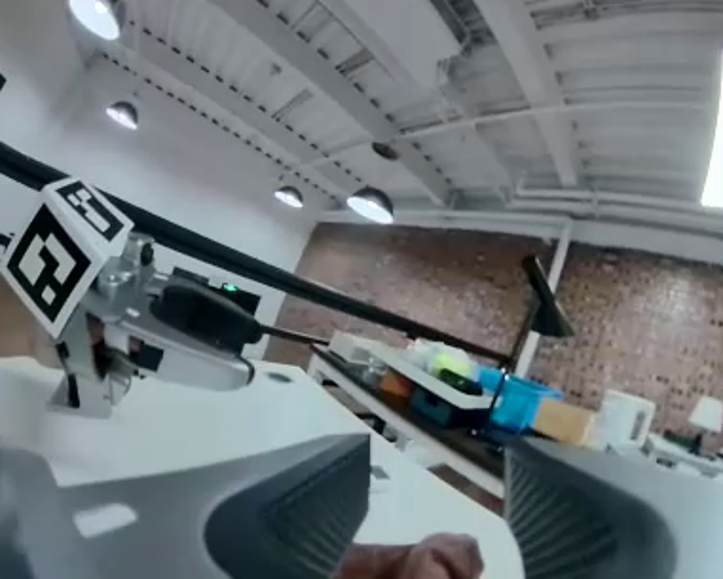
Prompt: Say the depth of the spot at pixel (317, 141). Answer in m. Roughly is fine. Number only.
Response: 4.44

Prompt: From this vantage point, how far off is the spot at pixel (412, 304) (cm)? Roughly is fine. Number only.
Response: 392

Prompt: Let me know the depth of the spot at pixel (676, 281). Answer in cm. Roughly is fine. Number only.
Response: 157

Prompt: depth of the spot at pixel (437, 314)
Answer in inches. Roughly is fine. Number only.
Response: 139

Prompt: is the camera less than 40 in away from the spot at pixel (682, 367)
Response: No.

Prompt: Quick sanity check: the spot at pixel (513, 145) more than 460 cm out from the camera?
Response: No.

